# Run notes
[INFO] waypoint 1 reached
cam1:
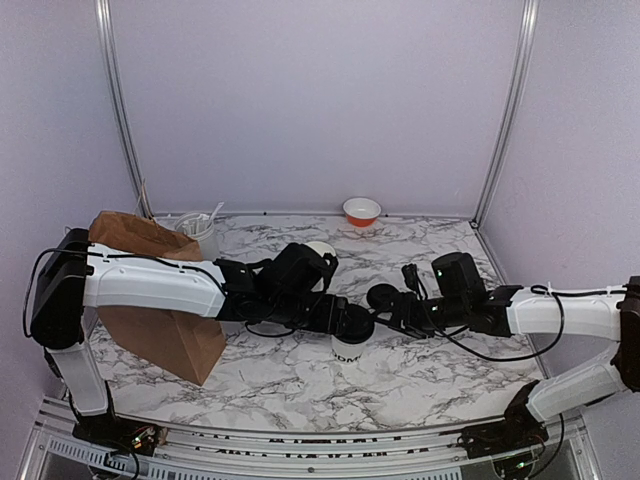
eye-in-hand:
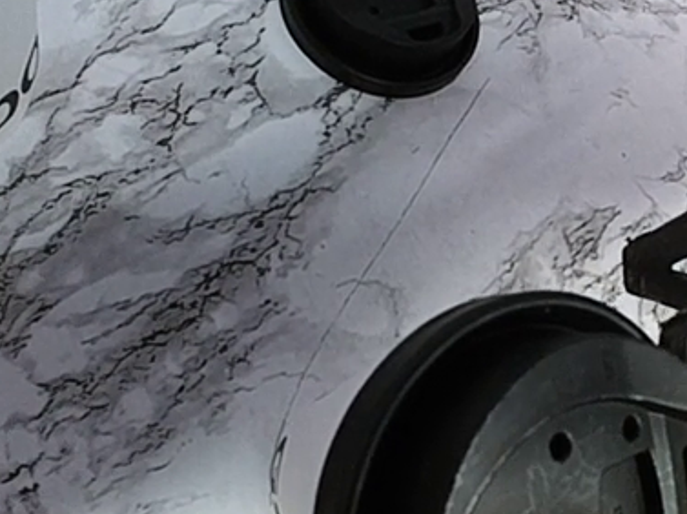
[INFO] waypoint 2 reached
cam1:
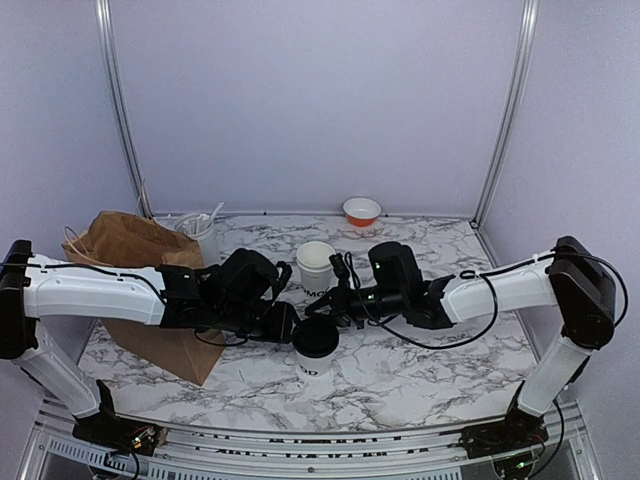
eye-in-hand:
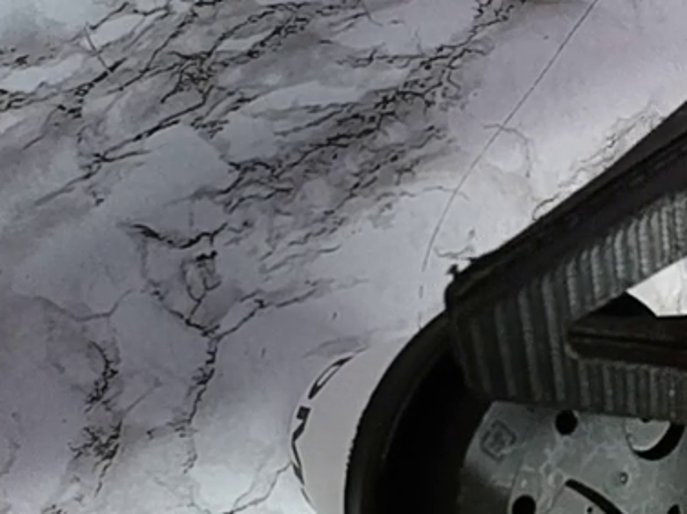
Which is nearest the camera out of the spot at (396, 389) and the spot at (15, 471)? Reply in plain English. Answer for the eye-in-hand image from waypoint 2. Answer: Pretty sure it's the spot at (396, 389).
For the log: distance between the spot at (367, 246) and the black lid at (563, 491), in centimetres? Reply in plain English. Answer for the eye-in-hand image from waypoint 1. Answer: Roughly 15 centimetres in a straight line.
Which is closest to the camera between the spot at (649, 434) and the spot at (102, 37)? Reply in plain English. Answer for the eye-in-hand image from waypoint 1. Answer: The nearer one is the spot at (649, 434).
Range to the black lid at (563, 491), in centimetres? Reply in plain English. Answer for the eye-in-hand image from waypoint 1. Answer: Approximately 9 centimetres.
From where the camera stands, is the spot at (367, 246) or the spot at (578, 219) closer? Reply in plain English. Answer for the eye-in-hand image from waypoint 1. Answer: The spot at (367, 246) is the nearer one.
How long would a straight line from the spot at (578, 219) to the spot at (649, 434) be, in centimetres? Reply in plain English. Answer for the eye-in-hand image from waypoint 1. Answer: My estimate is 18 centimetres.
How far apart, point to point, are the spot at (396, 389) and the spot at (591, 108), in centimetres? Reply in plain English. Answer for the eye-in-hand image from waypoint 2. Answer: They're about 22 centimetres apart.
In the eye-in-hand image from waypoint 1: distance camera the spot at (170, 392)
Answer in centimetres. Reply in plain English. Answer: Roughly 19 centimetres from the viewpoint.
